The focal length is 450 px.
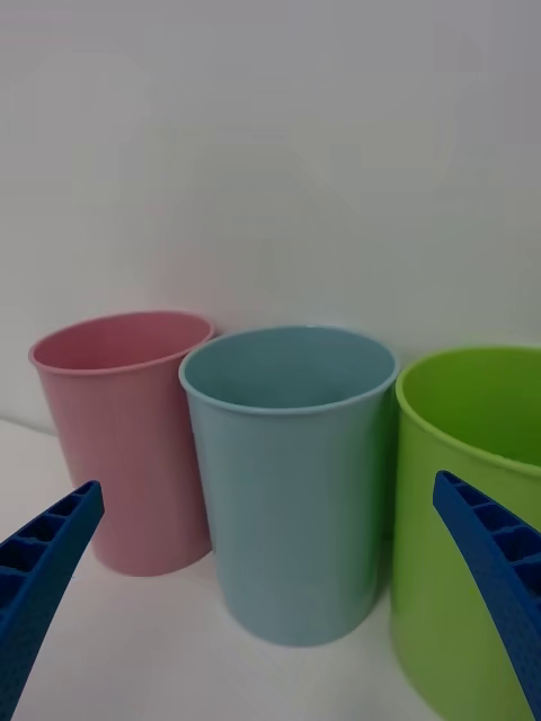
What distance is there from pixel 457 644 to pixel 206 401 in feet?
0.720

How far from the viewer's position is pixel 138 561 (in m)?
0.420

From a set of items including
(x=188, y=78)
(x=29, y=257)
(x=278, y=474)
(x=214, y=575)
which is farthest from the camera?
(x=29, y=257)

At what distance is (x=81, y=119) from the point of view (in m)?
0.447

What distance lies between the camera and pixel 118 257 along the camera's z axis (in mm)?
494

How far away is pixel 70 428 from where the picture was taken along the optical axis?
0.370 meters

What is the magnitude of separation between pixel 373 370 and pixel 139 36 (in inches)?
14.10

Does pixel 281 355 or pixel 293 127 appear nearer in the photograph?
pixel 293 127

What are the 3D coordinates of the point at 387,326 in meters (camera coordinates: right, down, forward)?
(0.105, -0.033, 0.386)

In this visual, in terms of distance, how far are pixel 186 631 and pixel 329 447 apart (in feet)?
0.734

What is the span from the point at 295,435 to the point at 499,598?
179 millimetres

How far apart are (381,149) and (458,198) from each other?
69mm

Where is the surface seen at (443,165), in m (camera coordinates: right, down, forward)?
(0.130, -0.146, 0.322)

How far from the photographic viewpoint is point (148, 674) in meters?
0.340

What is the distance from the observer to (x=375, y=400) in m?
0.283

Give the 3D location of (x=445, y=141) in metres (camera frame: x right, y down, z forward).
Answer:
(0.130, -0.161, 0.316)

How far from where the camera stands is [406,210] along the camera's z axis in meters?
0.344

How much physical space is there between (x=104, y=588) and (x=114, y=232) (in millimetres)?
364

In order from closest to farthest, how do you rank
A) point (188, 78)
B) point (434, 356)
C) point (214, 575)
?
1. point (434, 356)
2. point (188, 78)
3. point (214, 575)

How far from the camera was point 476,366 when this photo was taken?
0.338 metres

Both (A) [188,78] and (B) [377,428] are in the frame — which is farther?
(A) [188,78]

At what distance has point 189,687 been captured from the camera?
32.9 centimetres

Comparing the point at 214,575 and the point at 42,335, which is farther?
the point at 42,335
